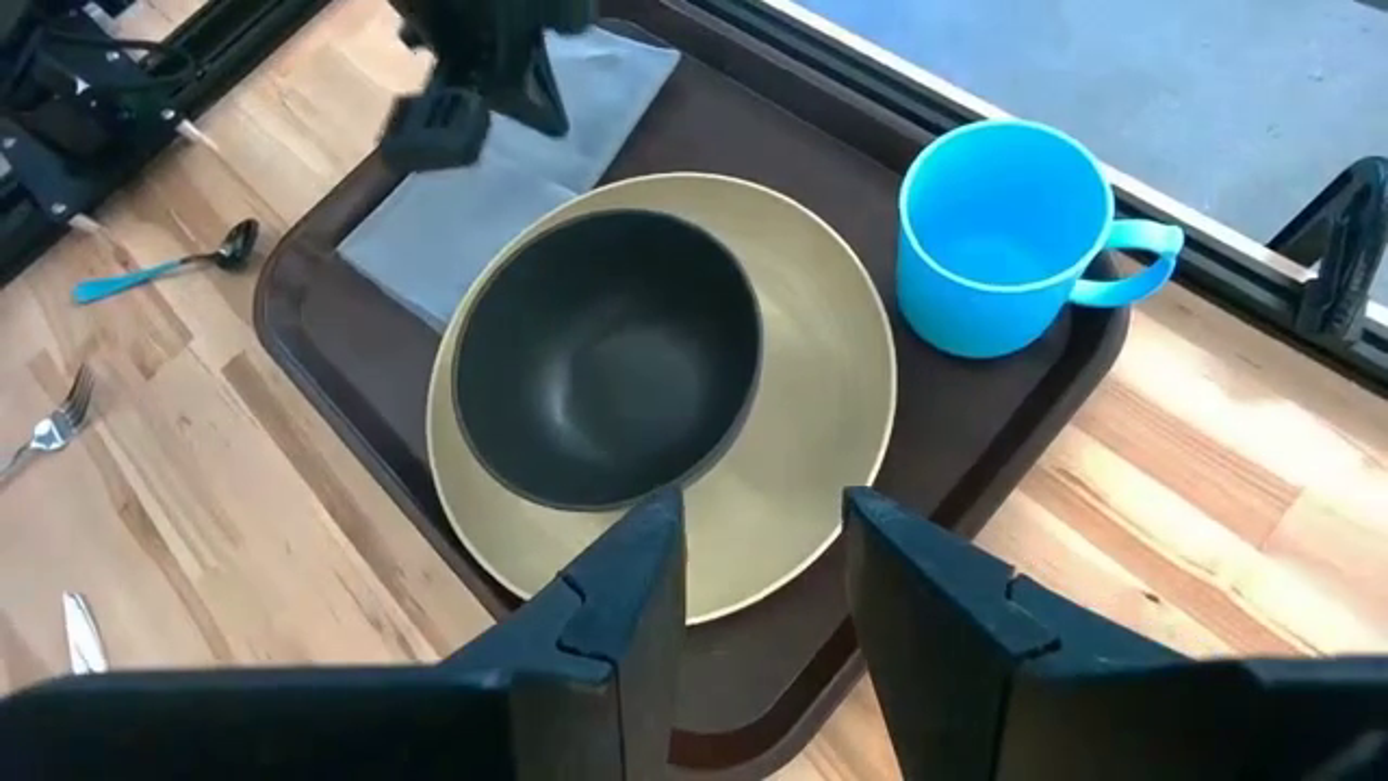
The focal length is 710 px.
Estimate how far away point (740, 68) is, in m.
0.460
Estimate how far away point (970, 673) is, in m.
0.065
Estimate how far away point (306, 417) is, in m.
0.448
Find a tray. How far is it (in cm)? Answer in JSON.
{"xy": [753, 120], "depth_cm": 45.4}
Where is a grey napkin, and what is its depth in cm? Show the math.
Position in the image: (441, 226)
Endpoints: (387, 294), (638, 43)
Apparent span = √((638 − 387)² + (294 − 43)²) = 355 px
Actual span ≈ 24.3 cm
Depth = focal length × actual span / apparent span = 710 × 24.3 / 355 = 48.6 cm
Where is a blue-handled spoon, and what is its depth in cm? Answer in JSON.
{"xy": [228, 257], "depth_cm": 50.3}
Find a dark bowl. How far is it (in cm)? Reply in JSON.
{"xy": [610, 346], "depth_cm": 38.5}
